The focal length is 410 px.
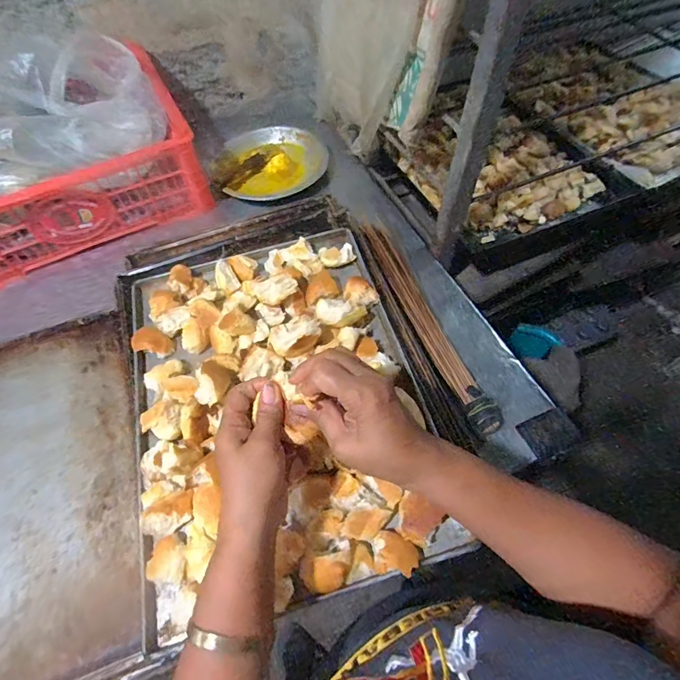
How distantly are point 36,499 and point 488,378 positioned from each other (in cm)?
58.1

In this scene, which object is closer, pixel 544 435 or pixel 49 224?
pixel 544 435

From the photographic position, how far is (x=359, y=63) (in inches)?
23.72

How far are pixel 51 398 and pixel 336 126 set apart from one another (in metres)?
0.71

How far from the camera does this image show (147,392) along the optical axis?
1.656ft

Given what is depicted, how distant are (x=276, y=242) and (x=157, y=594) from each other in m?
0.45

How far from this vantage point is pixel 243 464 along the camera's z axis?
31.8 centimetres

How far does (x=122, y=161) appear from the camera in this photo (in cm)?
63.1

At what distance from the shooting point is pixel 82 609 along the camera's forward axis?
1.440ft

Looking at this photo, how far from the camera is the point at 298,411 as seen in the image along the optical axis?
342 millimetres

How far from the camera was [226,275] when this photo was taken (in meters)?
0.55

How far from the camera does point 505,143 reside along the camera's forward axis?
0.80 metres

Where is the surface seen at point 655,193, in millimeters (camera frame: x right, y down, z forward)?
(582, -269, 761)

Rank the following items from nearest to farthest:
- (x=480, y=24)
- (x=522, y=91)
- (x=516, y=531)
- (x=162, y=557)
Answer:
1. (x=516, y=531)
2. (x=162, y=557)
3. (x=480, y=24)
4. (x=522, y=91)

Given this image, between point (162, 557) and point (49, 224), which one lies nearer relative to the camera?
point (162, 557)

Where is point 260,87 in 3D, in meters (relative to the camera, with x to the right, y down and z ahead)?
(-0.171, -0.546, 0.892)

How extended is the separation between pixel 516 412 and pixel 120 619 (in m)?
0.51

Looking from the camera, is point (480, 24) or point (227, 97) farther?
point (227, 97)

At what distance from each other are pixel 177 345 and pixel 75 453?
0.592ft

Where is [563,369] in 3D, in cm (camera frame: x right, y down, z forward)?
(50.2, 6.7, 92.8)

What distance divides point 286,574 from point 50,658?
271 millimetres

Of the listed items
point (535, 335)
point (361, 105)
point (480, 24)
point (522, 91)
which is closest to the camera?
point (480, 24)

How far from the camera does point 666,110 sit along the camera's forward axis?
83.3 cm
